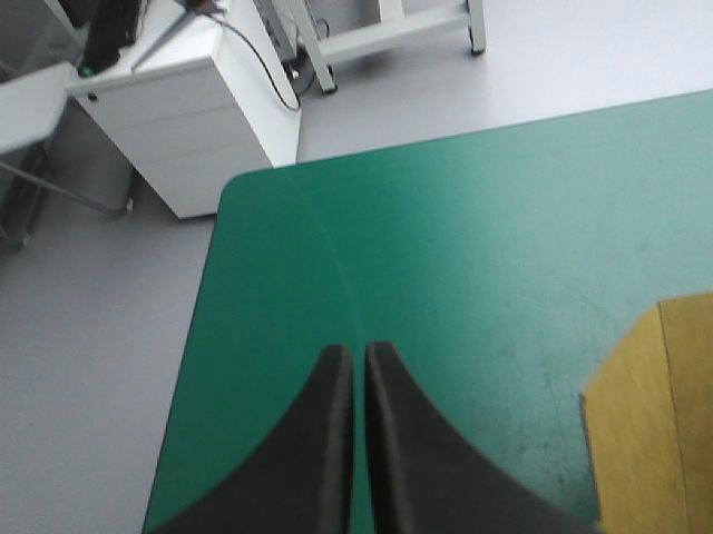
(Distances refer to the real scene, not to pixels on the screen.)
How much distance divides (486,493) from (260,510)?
26 mm

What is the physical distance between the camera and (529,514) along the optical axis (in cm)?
6.0

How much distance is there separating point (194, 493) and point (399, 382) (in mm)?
351

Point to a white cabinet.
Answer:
[191,124]

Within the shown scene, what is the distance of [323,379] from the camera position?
99 millimetres

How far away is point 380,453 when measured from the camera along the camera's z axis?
83 millimetres

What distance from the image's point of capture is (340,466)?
0.246 feet

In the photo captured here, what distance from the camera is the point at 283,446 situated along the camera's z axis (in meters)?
0.079

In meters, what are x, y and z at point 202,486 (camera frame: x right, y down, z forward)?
(-0.105, 0.175, 0.391)

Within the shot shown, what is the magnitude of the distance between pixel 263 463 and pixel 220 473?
357 millimetres

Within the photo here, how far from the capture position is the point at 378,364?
0.104 m

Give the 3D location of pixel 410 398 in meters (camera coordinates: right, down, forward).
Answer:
(0.010, 0.026, 0.091)

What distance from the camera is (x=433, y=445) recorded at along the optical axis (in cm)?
7.8

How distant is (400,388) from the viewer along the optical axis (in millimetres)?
95
